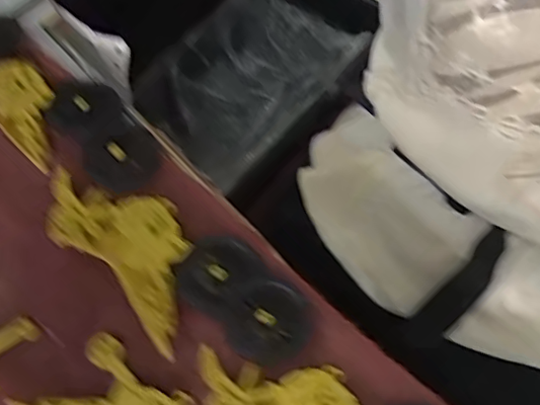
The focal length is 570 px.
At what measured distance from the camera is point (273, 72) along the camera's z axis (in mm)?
1046

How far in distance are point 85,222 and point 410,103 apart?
19.5cm

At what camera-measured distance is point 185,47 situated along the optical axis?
1074 mm

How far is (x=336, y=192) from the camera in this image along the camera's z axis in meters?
0.408

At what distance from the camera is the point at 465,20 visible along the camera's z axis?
0.789ft

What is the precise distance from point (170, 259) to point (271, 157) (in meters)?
0.644

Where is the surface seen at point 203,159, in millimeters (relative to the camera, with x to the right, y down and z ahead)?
(-115, -74, 1019)

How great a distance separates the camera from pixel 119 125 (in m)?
0.315

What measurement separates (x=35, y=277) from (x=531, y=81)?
253mm

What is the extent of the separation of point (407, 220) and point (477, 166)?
9.4 cm

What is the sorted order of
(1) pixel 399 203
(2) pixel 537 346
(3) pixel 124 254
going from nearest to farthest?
(3) pixel 124 254 → (2) pixel 537 346 → (1) pixel 399 203

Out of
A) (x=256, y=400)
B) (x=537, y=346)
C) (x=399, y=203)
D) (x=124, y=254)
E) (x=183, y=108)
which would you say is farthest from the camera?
(x=183, y=108)

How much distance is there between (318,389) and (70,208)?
0.486 ft

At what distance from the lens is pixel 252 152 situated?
92.0 cm

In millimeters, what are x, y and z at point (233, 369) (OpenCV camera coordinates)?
(-15, 72, 244)

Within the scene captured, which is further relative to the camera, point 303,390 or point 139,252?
point 139,252

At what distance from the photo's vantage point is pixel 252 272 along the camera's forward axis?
0.868 feet

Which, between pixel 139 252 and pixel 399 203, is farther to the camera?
pixel 399 203

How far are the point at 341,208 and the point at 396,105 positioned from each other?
87 millimetres

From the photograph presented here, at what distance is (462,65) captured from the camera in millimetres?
260

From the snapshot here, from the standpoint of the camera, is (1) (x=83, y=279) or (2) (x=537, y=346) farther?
(2) (x=537, y=346)

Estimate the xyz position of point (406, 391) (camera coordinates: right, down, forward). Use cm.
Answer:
(5.9, 8.2, 23.9)

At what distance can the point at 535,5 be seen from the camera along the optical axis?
0.710ft
